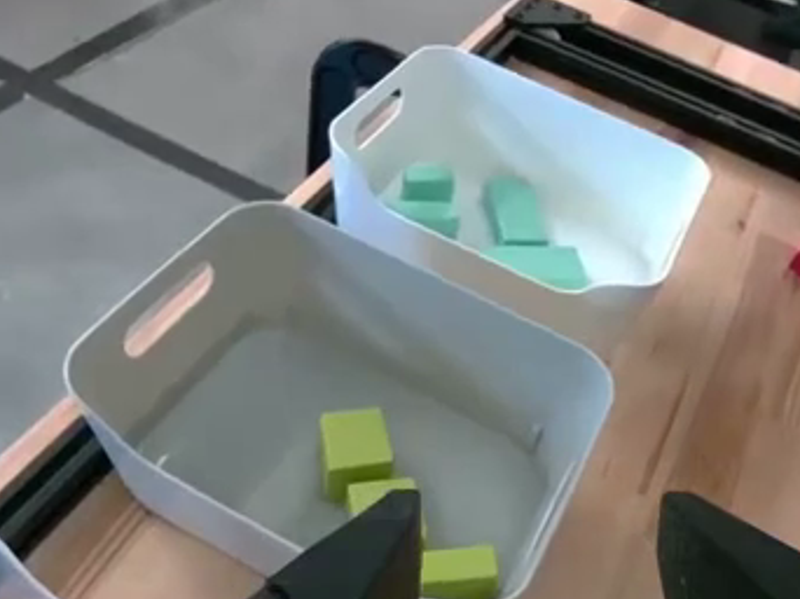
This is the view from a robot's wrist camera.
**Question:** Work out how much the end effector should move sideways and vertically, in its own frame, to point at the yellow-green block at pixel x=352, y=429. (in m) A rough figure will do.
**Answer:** 0.07 m to the left, 0.08 m down

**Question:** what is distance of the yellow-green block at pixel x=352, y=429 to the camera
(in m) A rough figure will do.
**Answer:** Approximately 0.35 m

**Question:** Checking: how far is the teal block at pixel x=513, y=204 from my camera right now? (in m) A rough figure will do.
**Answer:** Approximately 0.50 m

